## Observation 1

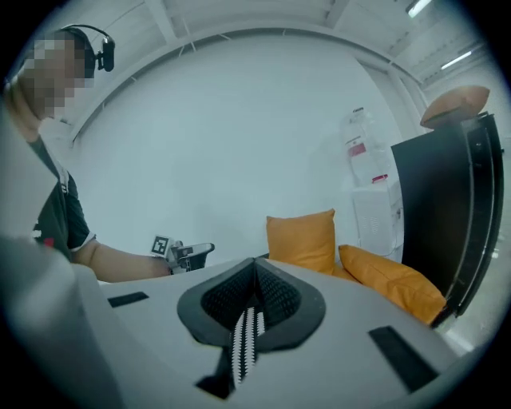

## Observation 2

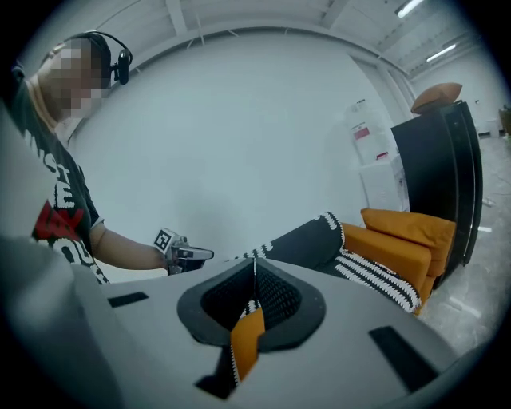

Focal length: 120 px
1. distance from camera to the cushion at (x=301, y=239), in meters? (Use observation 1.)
0.456 m
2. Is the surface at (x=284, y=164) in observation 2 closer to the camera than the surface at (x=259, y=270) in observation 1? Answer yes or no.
no
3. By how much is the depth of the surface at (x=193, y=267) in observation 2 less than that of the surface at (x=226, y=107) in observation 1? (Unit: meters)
0.309 m
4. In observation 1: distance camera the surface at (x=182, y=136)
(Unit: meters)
0.647 m
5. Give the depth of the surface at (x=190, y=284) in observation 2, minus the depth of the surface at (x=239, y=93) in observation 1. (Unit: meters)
-0.580 m
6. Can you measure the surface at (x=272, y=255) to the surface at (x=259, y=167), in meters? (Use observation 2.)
0.521 m
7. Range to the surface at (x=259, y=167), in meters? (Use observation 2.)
0.712 m
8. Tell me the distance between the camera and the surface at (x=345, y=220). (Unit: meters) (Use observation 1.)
0.707 m
